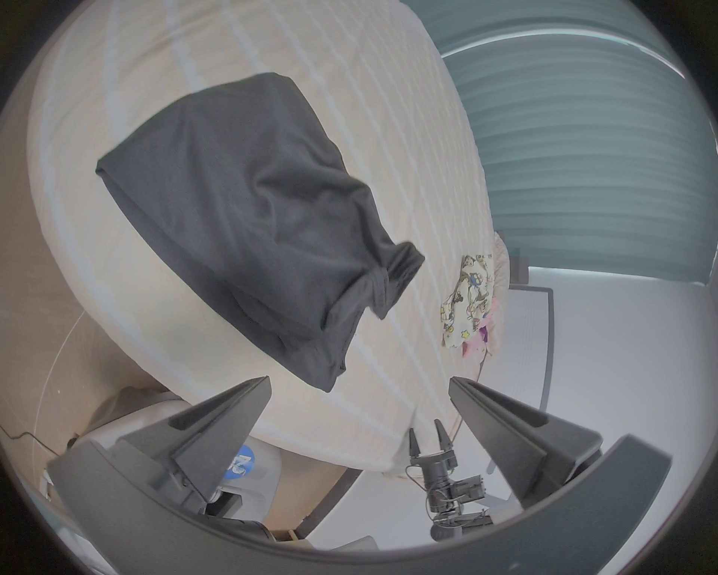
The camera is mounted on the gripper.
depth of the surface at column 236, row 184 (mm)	121
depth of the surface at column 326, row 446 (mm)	235
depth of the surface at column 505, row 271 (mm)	1031
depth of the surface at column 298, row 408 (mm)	197
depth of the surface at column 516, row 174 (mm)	1025
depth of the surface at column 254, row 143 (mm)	123
